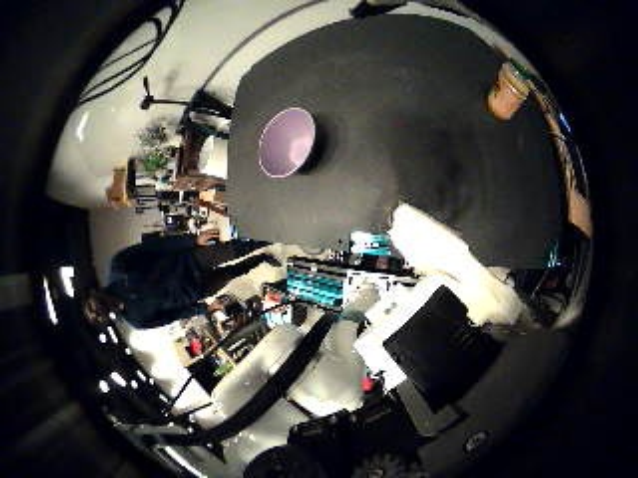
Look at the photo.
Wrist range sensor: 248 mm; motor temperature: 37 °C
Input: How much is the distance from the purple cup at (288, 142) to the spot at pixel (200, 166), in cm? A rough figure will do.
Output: 106 cm.
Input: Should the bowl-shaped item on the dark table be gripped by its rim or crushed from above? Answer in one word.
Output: Rim
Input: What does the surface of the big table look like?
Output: It is a plain, dark grey surface with no bold pattern.
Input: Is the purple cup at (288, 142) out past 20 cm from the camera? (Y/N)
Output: Y.
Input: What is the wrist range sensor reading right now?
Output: 248 mm
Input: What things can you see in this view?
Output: A dark table with a purple bowl-like cup and an orange-brown container on it, a person in dark clothes, a green plant, and white and black robot parts.
